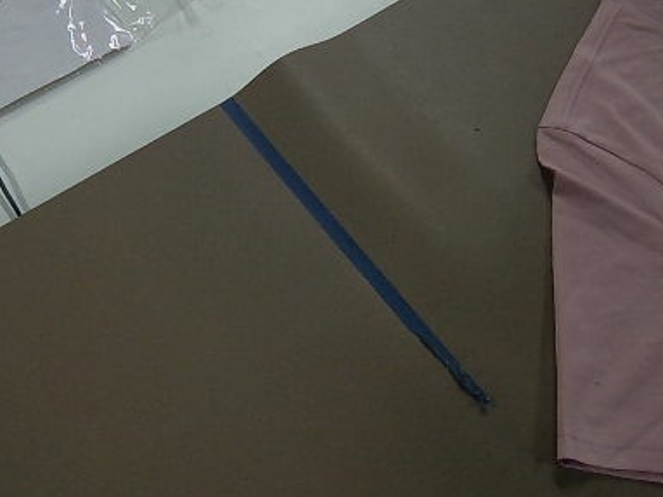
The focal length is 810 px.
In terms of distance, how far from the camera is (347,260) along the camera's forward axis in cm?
48.4

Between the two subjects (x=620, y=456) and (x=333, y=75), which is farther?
(x=333, y=75)

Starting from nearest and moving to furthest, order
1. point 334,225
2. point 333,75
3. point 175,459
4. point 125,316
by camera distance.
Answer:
1. point 175,459
2. point 125,316
3. point 334,225
4. point 333,75

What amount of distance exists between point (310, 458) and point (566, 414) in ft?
0.460

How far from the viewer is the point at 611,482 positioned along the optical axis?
436mm

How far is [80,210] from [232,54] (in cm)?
24.8

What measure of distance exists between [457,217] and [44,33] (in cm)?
40.7

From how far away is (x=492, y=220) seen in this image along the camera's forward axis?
50.1cm

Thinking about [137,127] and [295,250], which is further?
[137,127]

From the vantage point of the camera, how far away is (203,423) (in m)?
0.438

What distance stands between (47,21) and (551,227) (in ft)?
1.518

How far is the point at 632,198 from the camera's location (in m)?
0.510

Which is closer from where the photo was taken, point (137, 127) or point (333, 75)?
point (333, 75)

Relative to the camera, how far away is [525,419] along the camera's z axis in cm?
44.8

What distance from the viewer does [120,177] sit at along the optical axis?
1.649ft

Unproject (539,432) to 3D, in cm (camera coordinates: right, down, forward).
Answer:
(11.1, 9.9, 44.5)

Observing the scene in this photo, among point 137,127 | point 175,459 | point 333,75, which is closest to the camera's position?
point 175,459

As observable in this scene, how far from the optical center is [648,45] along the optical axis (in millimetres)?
568

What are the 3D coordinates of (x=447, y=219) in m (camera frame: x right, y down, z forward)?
(0.071, -0.018, 0.500)

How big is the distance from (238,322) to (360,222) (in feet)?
0.323

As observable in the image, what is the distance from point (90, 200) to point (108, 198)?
0.035 ft

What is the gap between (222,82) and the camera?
66.8cm

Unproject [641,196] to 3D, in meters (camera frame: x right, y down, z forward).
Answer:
(0.193, -0.033, 0.511)
